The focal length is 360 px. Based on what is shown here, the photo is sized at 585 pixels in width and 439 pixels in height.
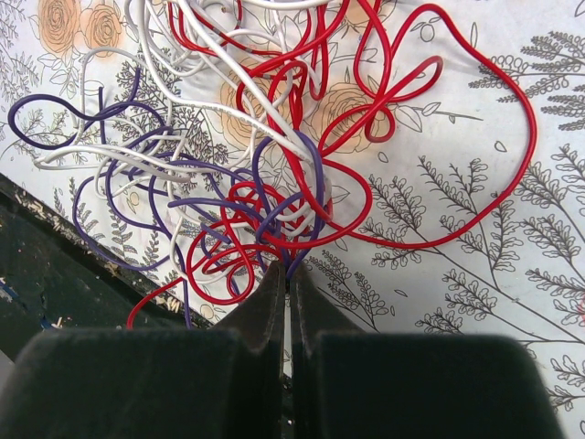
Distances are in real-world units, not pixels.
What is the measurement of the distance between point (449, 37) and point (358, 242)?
7.7 centimetres

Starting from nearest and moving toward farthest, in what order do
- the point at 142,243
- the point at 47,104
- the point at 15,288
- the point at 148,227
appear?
1. the point at 148,227
2. the point at 142,243
3. the point at 47,104
4. the point at 15,288

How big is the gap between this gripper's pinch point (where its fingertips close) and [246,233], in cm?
2.7

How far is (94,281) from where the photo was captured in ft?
0.758

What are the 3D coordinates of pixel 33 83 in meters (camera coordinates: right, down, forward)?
(-0.163, -0.088, 0.224)

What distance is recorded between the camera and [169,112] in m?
0.173

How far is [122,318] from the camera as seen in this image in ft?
0.725

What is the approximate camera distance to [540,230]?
112 mm

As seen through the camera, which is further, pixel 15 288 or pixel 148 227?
pixel 15 288

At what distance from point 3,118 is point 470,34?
28.8 centimetres

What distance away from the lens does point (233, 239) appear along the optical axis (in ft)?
0.455

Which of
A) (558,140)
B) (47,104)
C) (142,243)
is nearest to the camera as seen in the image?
(558,140)

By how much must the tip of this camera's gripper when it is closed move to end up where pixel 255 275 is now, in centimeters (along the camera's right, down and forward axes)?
(-1.6, 0.5, 1.4)

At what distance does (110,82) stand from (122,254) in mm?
95

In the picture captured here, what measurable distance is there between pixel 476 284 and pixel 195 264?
0.390ft

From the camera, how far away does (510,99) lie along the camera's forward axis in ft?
0.364

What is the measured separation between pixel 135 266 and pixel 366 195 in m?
0.140

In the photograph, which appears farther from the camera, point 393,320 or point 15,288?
point 15,288

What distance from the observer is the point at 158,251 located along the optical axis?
19.1 centimetres

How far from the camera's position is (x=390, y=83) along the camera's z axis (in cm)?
12.6

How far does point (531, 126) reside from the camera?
109 mm

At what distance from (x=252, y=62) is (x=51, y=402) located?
5.72 inches

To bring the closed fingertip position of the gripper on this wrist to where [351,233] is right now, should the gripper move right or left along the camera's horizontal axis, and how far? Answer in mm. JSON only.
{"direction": "right", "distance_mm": 24}

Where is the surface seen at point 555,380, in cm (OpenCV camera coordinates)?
(8.5, 5.1, 11.5)

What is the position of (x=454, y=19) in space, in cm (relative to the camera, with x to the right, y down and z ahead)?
(5.2, -6.6, 11.5)

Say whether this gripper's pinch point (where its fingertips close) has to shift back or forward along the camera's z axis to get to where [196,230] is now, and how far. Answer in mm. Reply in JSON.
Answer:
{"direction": "forward", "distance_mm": 28}
